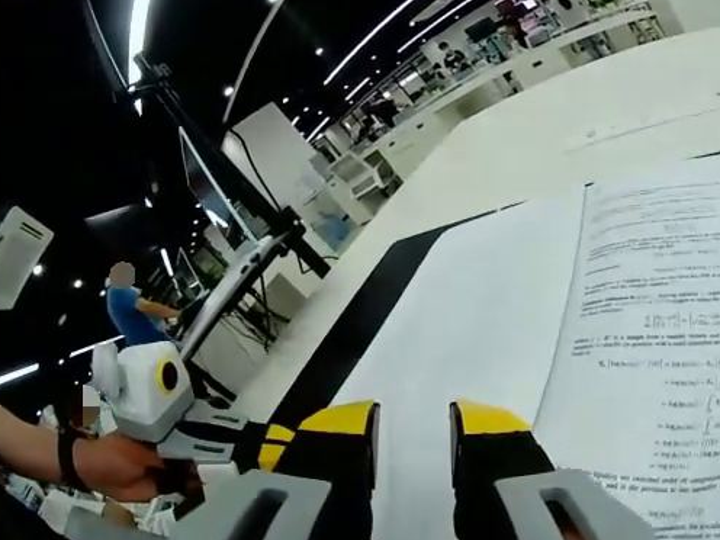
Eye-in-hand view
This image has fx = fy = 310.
the spot at pixel x=232, y=125 depth value (m): 4.412
the spot at pixel x=273, y=460 camera distance (m): 0.188
distance the spot at pixel x=574, y=360 to the spot at pixel x=428, y=37 (m): 6.291
the spot at pixel x=488, y=270 depth (from camera) (m): 0.232
lens-to-spot at pixel x=630, y=231 distance (m): 0.137
less depth (the spot at pixel x=574, y=360 vs the spot at pixel x=428, y=37): spot at pixel x=574, y=360
the spot at pixel x=588, y=405 depth (m): 0.096
distance from the spot at pixel x=232, y=125 to the spot at pixel x=588, y=405 (m): 5.455
